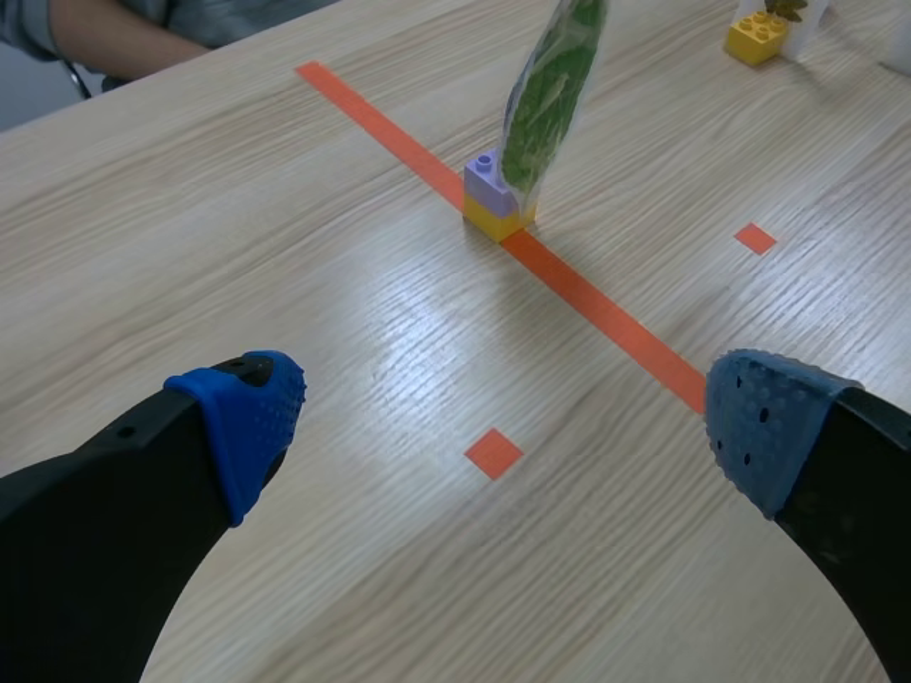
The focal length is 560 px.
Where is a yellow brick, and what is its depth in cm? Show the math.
Pixel: (757, 36)
Opposite edges: (732, 25), (779, 49)
Size in the image = √((779 − 732)² + (49 − 25)²) = 53 px
Actual size ≈ 4.3 cm
Distance = focal length × actual size ÷ size in the image = 560 × 4.3 ÷ 53 = 45.4 cm
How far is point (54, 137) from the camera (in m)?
0.381
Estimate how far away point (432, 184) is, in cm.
36.3
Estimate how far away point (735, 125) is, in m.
0.402
